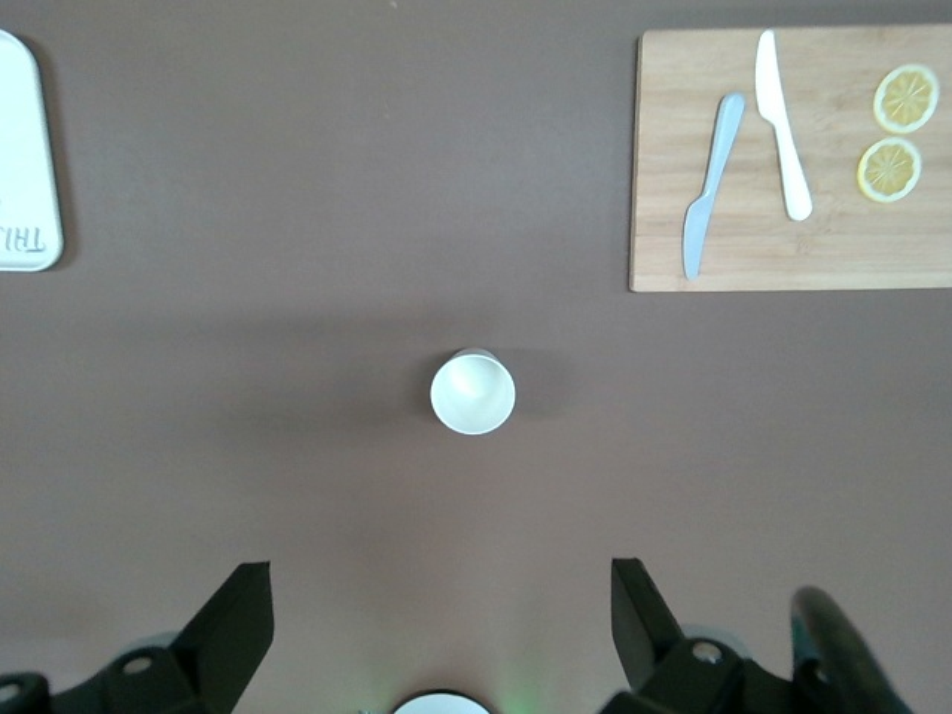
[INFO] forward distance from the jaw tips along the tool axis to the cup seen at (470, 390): 42.3 centimetres.
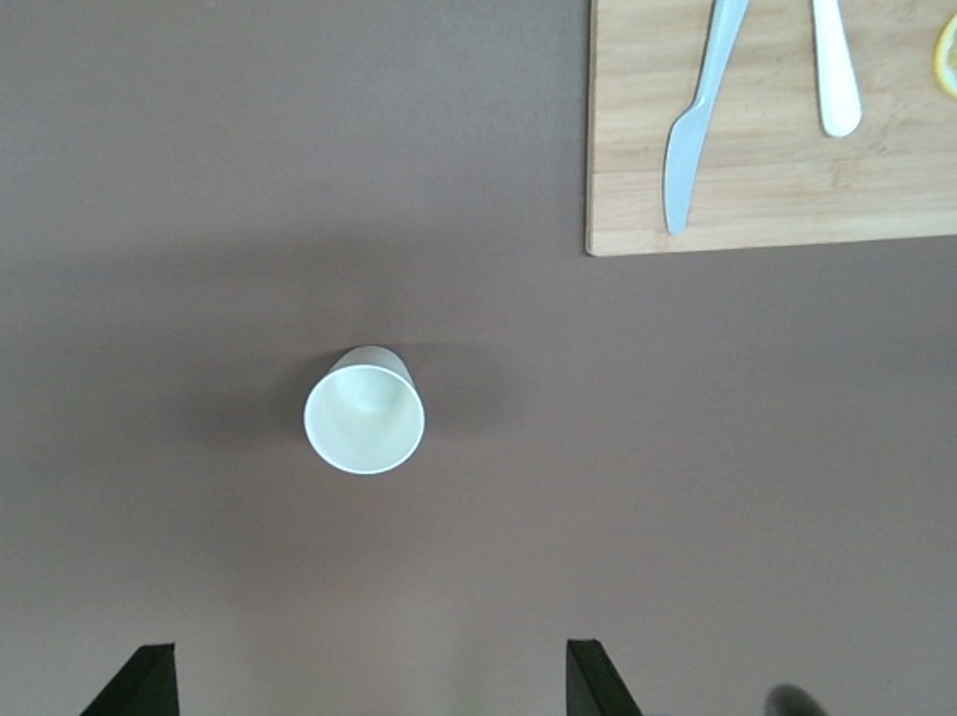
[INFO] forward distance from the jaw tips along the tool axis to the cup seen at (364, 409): 33.4 centimetres.
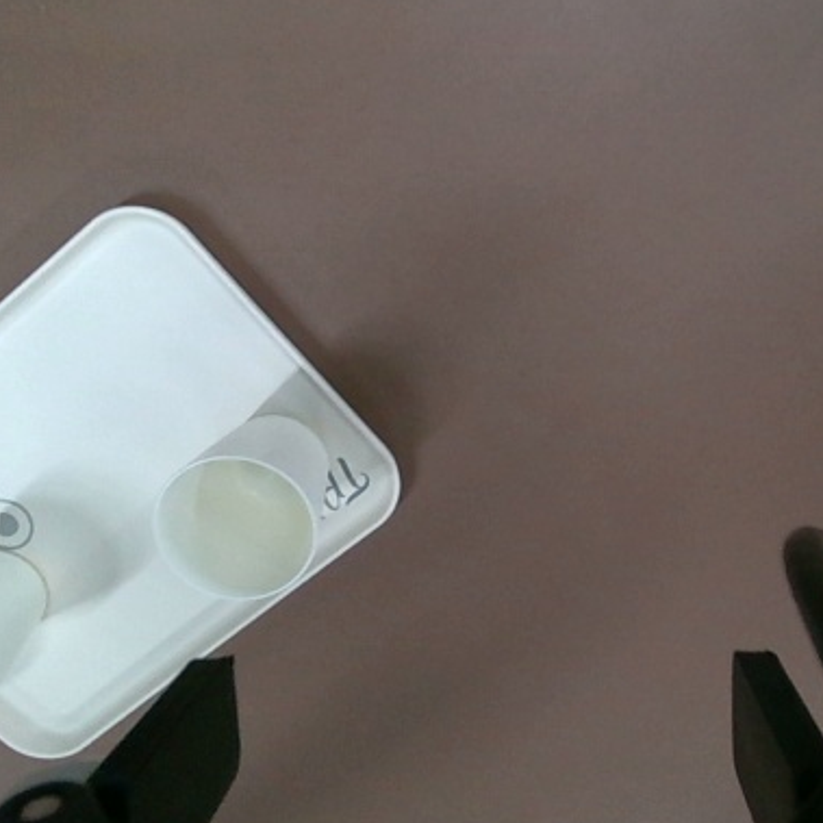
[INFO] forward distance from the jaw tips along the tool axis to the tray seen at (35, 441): 30.1 centimetres.
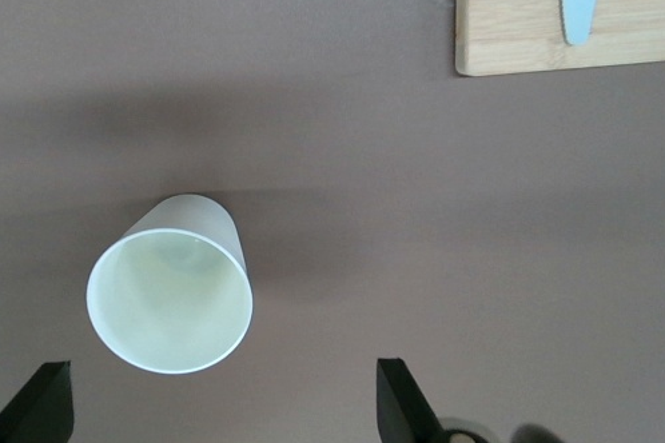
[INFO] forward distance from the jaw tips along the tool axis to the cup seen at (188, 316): 11.1 centimetres.
